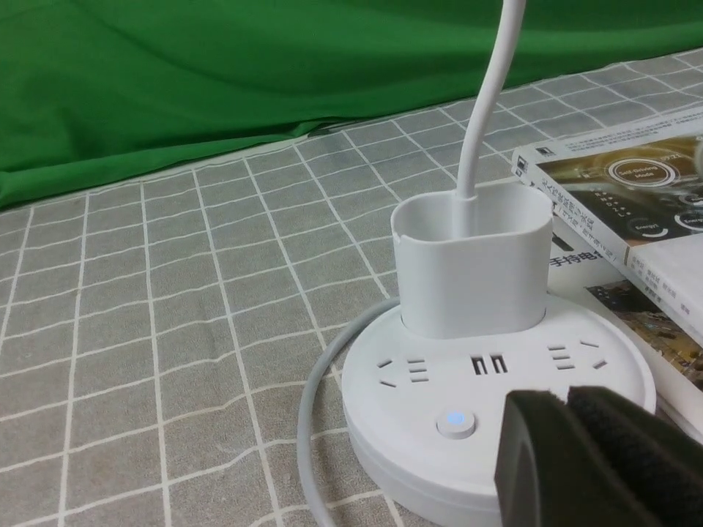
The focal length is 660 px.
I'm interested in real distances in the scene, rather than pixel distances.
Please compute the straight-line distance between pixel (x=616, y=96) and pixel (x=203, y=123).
367 millimetres.
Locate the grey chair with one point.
No grey chair in view.
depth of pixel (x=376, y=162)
550 millimetres.
